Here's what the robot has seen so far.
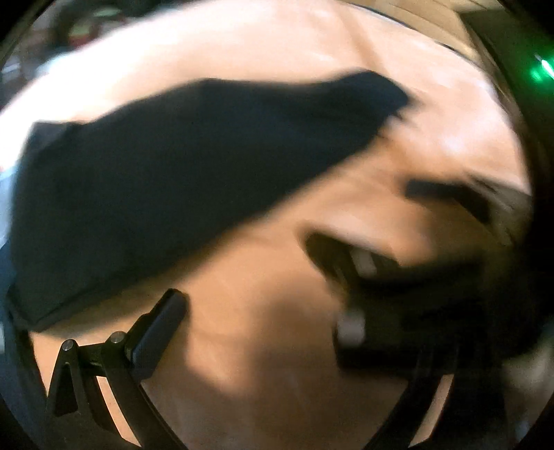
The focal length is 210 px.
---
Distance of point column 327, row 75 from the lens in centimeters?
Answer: 21.7 centimeters.
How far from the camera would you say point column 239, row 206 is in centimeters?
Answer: 13.6 centimeters.
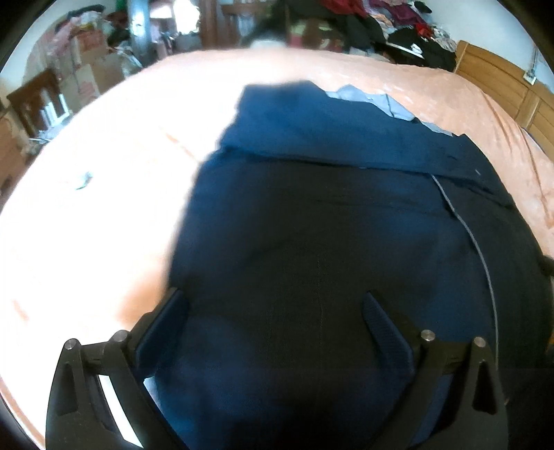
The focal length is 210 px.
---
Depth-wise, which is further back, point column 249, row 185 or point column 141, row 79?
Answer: Point column 141, row 79.
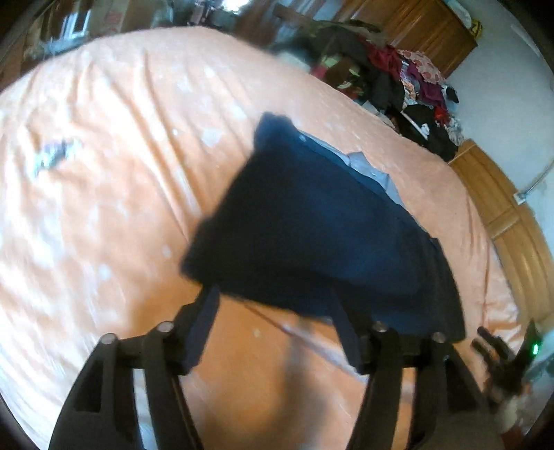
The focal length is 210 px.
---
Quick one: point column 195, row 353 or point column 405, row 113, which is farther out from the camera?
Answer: Point column 405, row 113.
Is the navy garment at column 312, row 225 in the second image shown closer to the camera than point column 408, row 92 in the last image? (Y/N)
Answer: Y.
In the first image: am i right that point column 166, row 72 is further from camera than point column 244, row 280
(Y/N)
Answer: Y.
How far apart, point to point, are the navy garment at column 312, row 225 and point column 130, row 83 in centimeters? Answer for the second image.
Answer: 69.8 centimeters.
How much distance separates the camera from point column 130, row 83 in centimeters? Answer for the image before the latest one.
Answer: 41.8 centimeters.
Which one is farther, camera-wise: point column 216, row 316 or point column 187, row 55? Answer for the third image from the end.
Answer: Point column 187, row 55.
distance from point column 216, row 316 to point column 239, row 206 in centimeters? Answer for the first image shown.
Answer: 7.0 centimeters.
